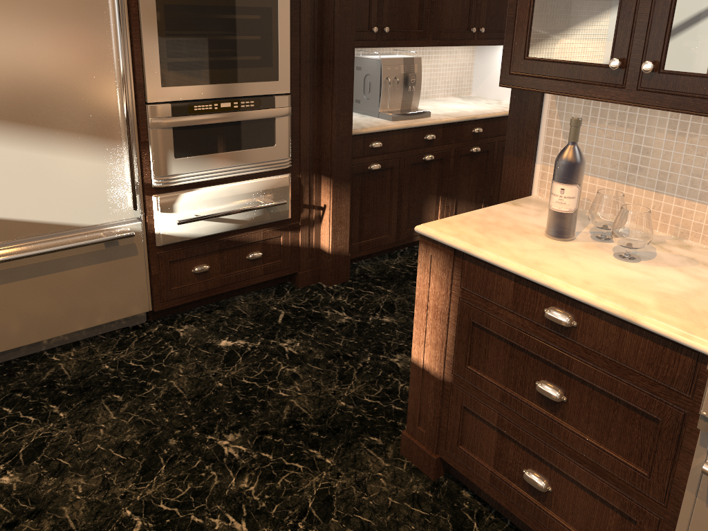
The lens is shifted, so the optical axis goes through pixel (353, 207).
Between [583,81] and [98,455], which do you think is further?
[98,455]

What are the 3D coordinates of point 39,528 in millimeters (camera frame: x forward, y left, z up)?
(1904, 983, -1001)

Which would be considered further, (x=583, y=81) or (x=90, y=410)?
(x=90, y=410)

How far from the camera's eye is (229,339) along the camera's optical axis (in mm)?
3007

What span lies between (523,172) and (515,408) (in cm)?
94

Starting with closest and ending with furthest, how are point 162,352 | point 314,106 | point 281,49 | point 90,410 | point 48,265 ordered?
point 90,410, point 48,265, point 162,352, point 281,49, point 314,106

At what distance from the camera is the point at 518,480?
187 centimetres

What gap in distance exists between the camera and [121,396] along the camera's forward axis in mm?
2551

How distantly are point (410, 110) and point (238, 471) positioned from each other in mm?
2510

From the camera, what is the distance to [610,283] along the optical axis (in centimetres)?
160

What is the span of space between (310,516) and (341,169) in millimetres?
1896

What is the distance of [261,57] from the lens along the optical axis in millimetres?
3042

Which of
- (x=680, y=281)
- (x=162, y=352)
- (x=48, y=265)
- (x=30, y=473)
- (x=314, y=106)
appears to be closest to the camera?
(x=680, y=281)

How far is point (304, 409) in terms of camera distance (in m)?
2.50

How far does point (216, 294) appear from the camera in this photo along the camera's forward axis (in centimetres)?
326

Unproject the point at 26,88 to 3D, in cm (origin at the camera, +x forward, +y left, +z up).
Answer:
(244, 131, 48)

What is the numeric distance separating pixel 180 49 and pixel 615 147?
1893mm

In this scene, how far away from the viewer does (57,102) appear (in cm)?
252

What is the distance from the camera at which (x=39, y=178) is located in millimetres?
2556

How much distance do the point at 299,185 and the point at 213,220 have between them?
1.79ft

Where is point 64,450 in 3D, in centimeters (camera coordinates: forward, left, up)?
(224, 106, -89)

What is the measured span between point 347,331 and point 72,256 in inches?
53.2

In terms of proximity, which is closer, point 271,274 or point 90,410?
point 90,410
